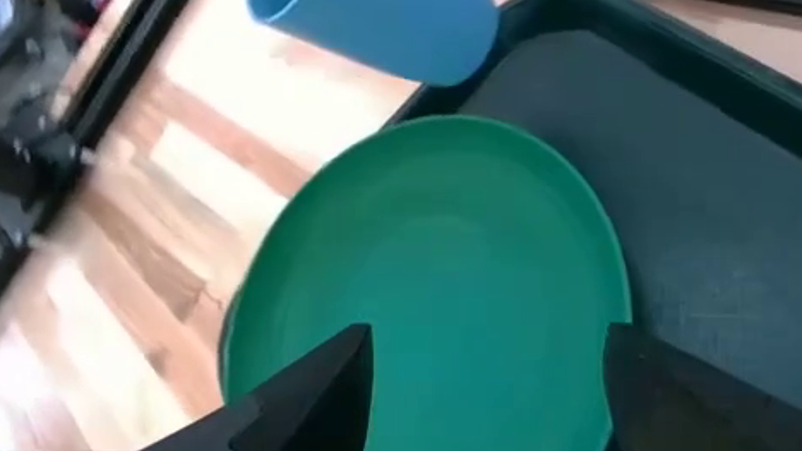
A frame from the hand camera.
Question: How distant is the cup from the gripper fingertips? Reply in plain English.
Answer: The gap between the jaw tips and the cup is about 17.5 centimetres.

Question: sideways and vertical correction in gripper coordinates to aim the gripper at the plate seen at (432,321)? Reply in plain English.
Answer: The alignment correction needed for the plate seen at (432,321) in the gripper's own frame is 1.3 centimetres left and 9.3 centimetres down.

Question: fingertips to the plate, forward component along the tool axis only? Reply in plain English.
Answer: Along the gripper's pointing direction, the plate lies ahead of the fingertips by 18.9 centimetres.

